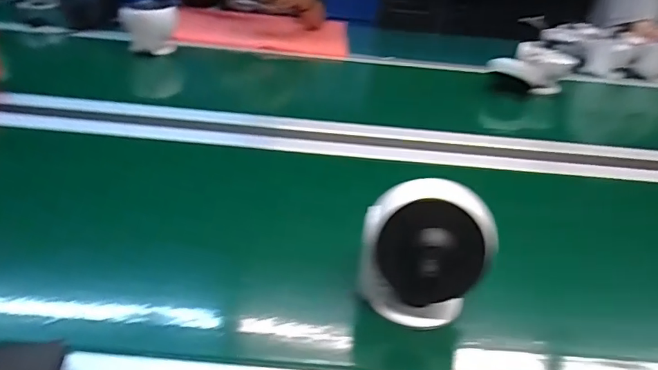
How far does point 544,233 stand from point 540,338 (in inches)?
13.25

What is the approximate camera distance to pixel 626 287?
4.214ft

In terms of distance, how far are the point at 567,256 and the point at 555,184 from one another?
0.723 feet

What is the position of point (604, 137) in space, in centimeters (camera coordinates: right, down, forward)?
(84.5, -14.5, 143.9)

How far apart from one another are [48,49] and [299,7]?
0.660 metres

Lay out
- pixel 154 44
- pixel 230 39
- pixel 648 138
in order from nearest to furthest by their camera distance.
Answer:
pixel 154 44, pixel 230 39, pixel 648 138

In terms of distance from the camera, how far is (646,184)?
1199 millimetres

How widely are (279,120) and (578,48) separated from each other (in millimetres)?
830

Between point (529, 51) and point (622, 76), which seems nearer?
point (529, 51)

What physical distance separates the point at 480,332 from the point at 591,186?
2.009 feet

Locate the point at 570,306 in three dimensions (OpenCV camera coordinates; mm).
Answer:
(731, 367, 1419)

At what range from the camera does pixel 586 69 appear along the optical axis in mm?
1279

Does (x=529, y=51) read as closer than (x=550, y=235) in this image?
Yes

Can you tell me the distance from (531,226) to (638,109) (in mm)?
445

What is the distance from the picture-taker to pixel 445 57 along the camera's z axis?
6.445 feet

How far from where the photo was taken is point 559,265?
1.431 meters

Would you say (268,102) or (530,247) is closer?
(268,102)

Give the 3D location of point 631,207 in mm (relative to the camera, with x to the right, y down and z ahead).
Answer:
(800, 59, 1242)

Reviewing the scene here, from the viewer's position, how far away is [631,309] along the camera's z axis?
128.4cm

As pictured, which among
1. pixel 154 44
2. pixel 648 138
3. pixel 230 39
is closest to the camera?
pixel 154 44

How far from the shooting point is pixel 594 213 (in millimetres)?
1332

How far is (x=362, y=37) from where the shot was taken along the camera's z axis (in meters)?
2.004

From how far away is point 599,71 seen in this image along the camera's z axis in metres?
1.271
